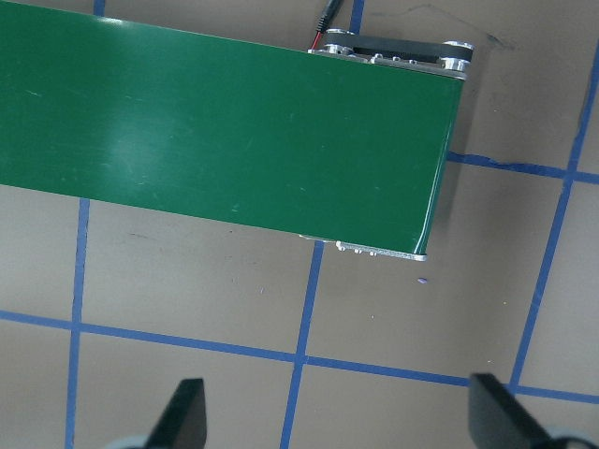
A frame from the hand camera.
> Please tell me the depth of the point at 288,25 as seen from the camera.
413 mm
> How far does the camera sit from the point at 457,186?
439 mm
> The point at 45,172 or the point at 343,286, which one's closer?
the point at 45,172
